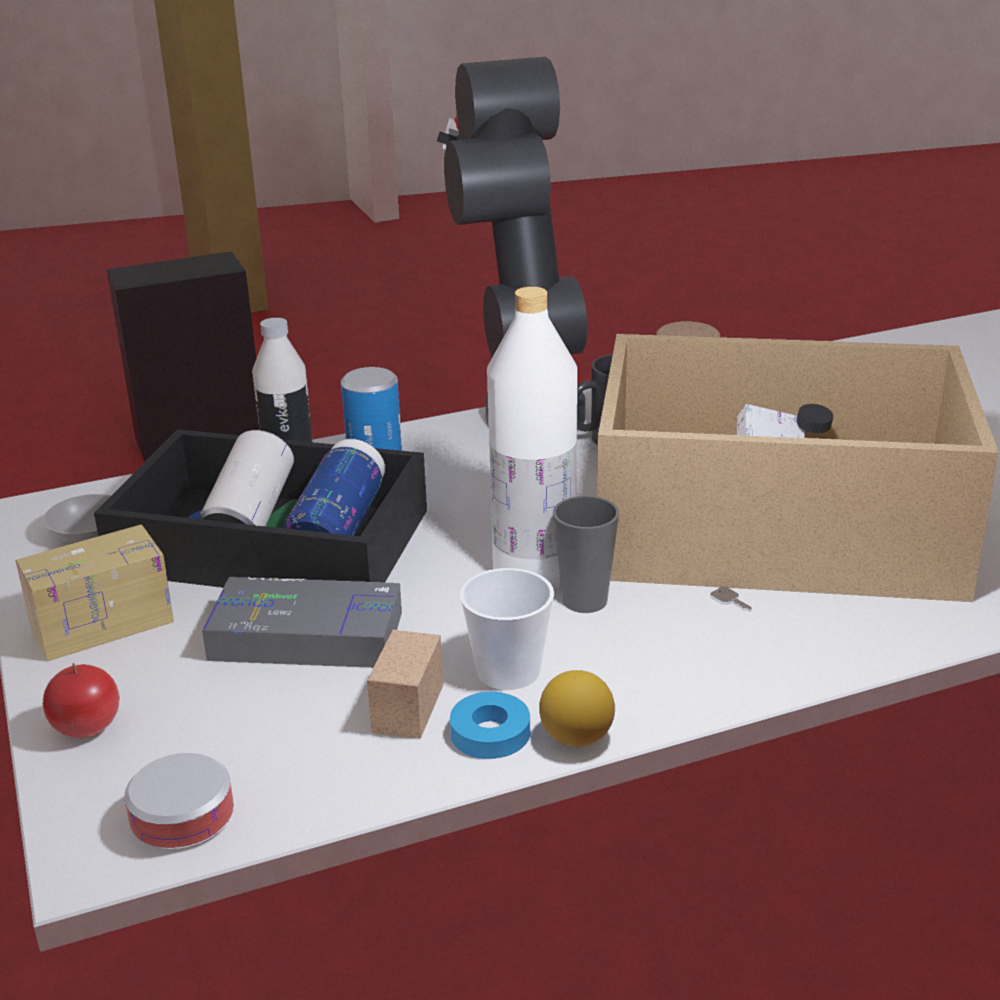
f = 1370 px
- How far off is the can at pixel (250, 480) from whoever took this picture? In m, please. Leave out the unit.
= 1.43
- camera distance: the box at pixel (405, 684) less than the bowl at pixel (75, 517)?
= Yes
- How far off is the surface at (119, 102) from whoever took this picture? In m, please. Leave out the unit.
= 4.40
